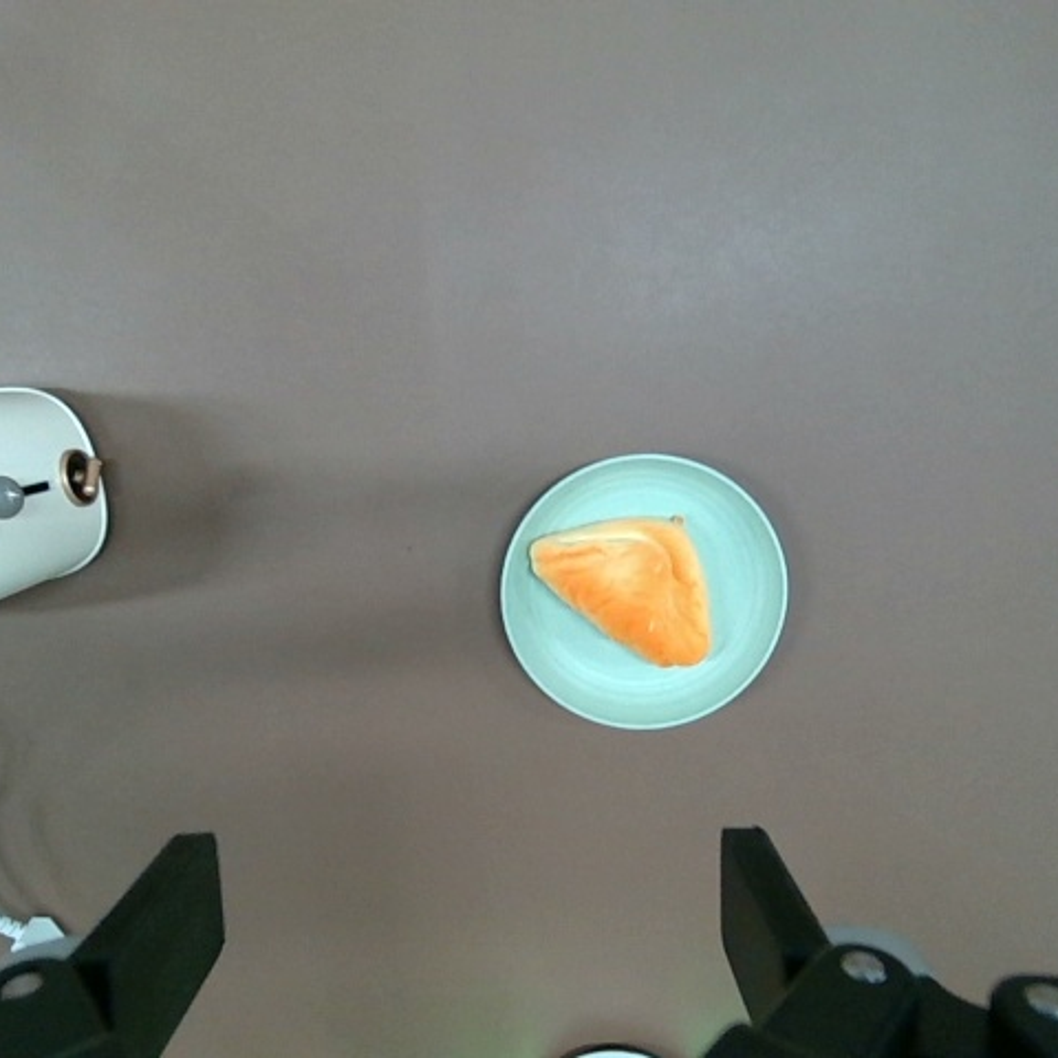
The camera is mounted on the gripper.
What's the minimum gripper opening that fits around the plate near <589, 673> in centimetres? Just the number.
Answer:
20.2
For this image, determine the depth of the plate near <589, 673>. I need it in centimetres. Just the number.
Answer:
62.0
